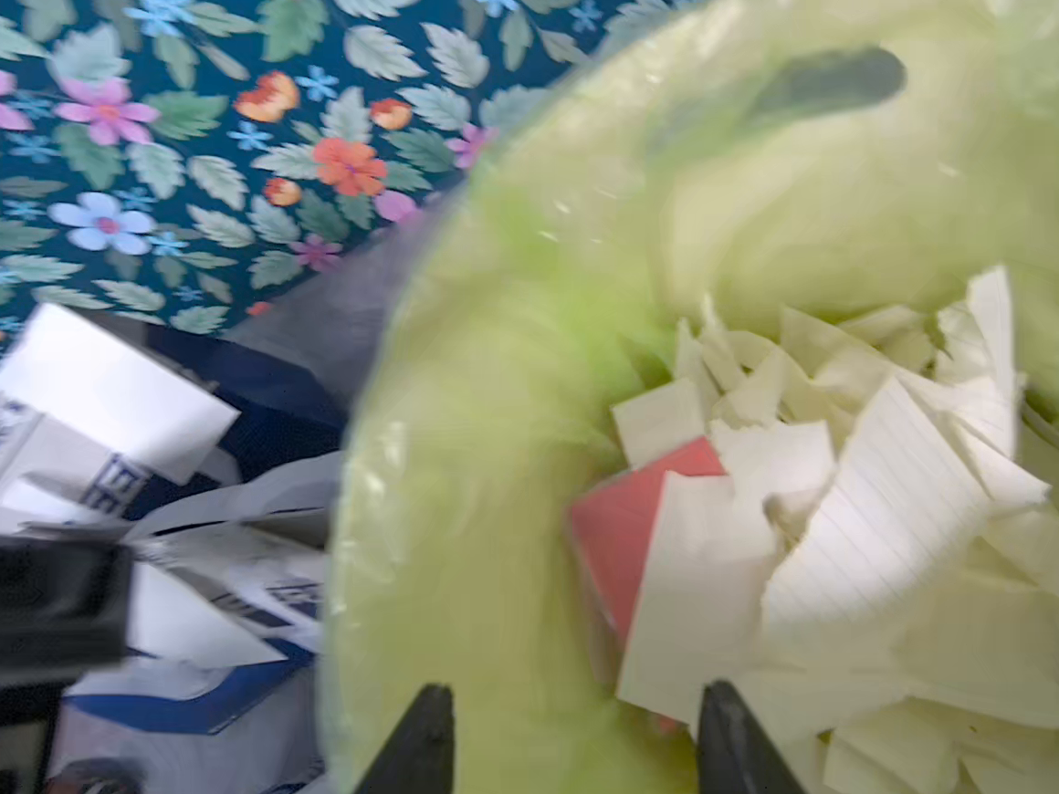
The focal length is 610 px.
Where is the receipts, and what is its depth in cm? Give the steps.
Position in the image: (885, 517)
Endpoints: (817, 506), (939, 572)
Span in pixels = √((939 − 817)² + (572 − 506)²) = 139 px
True span ≈ 5.4 cm
Distance from the camera = focal length × true span / span in pixels = 610 × 5.4 / 139 = 23.7 cm
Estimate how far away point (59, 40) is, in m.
0.506
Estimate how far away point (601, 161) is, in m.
0.208
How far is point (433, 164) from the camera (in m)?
0.694
